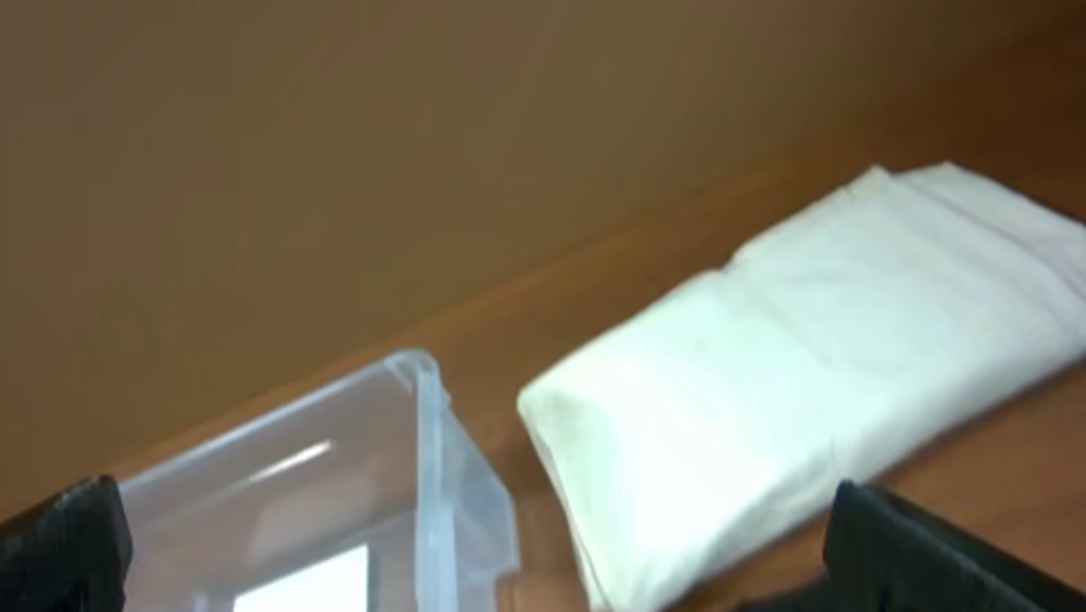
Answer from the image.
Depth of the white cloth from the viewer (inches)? Maybe 16.6 inches.
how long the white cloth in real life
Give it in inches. I'd guess 13.0 inches.
